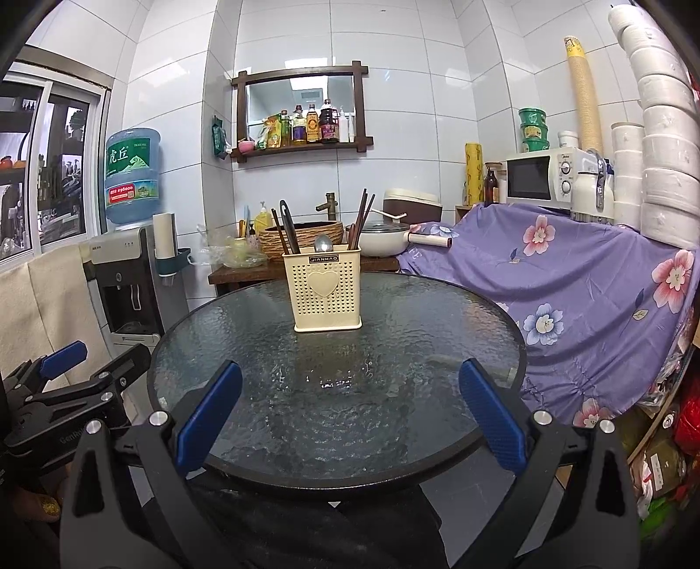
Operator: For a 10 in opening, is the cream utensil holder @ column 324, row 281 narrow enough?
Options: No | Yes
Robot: Yes
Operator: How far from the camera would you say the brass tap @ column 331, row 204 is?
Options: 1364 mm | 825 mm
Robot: 1364 mm
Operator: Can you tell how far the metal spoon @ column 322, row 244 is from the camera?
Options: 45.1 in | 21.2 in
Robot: 21.2 in
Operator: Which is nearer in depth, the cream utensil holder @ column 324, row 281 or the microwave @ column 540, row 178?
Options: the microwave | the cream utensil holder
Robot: the cream utensil holder
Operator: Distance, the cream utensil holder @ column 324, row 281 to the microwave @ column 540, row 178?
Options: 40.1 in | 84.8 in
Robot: 40.1 in
